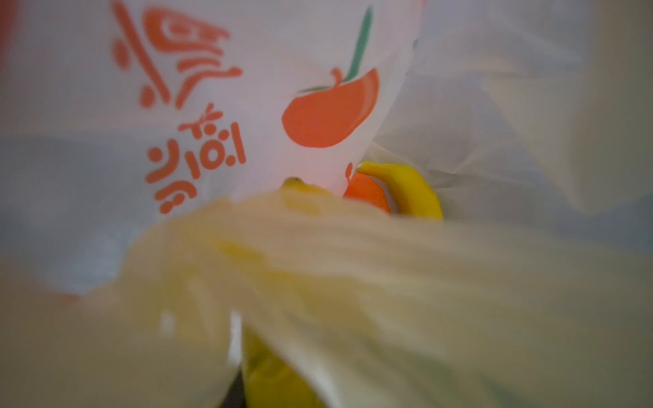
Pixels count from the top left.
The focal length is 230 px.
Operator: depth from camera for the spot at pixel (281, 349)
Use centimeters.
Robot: I'd estimate 7.7 cm.
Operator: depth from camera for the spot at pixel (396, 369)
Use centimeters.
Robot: I'd estimate 7.6 cm.
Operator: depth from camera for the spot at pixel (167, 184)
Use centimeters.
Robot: I'd estimate 8.3 cm.
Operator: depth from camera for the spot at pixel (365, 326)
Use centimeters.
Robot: I'd estimate 7.9 cm.
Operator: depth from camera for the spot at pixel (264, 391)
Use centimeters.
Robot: I'd estimate 6.1 cm.
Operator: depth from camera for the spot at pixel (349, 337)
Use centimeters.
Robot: I'd estimate 7.3 cm.
